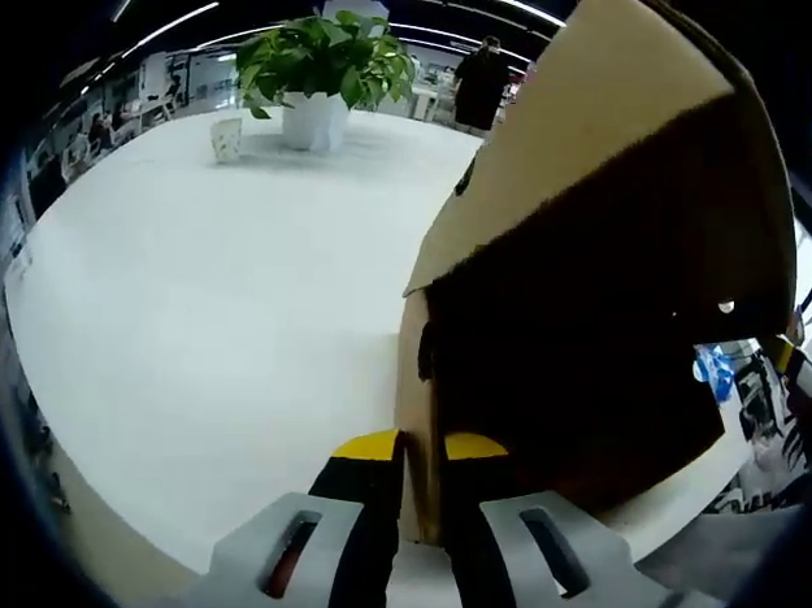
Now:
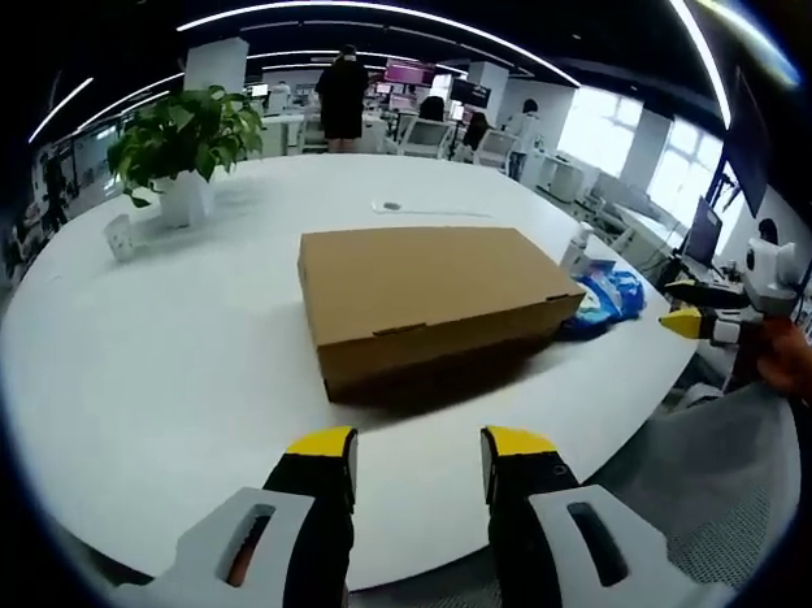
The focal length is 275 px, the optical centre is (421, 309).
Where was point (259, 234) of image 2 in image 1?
[390, 183]
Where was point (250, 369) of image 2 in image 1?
[351, 328]
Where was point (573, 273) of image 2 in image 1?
hidden
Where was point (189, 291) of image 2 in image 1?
[293, 213]
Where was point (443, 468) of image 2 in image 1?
hidden
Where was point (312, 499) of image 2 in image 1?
on the gripper
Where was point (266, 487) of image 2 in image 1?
on the gripper
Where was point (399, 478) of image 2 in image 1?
hidden
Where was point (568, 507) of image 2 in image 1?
on the gripper
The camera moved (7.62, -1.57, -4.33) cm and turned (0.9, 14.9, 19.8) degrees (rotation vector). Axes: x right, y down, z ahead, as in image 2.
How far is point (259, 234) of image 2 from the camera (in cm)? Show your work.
In image 1: (390, 183)
Lens distortion: too large to triangulate
Estimated depth ≈ 42.0 cm
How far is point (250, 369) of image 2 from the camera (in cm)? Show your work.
In image 1: (351, 328)
Lens distortion: too large to triangulate
Estimated depth ≈ 23.7 cm
